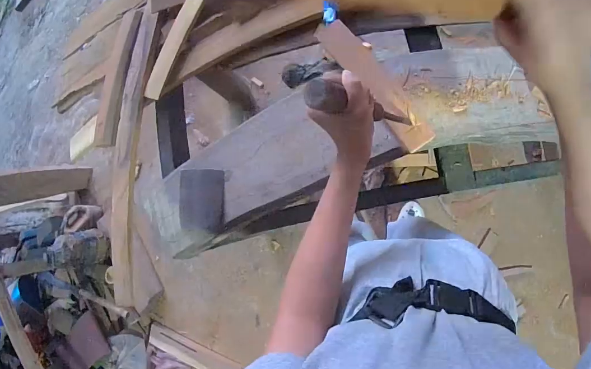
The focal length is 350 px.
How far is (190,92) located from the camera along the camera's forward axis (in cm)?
142.0

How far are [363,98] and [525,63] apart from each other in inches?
6.99

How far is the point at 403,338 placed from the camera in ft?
0.857

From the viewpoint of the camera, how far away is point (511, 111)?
494 millimetres

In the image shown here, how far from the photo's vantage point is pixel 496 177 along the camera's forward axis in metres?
0.570

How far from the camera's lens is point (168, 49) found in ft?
2.095

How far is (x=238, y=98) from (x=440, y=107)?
1.014 m

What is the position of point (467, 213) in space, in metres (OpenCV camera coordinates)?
(0.642, 0.094, 1.181)

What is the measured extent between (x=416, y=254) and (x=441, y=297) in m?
0.085

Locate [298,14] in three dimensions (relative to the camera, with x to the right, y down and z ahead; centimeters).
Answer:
(-1.1, -33.3, 62.0)

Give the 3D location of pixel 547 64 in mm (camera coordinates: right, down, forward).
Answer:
(159, -91, 176)

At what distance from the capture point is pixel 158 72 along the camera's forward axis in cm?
64.3

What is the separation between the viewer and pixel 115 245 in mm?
634

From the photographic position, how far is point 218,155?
1.898 feet

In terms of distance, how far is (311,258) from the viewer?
0.366 meters

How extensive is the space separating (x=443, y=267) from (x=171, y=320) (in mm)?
1271

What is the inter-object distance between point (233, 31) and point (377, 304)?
0.579m
